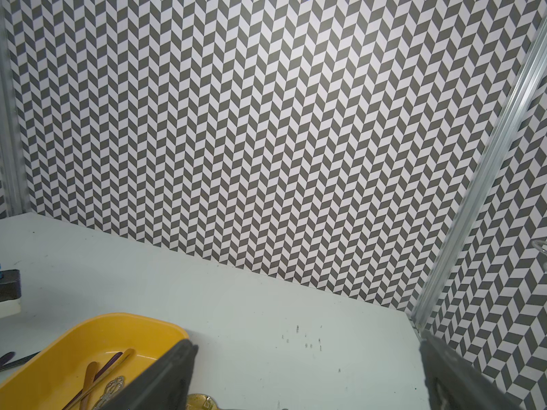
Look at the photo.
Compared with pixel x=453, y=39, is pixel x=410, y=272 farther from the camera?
yes
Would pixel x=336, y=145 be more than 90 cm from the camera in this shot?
no
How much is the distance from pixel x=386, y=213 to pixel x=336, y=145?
roughly 21.1 cm
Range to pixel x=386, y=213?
roughly 57.7 cm
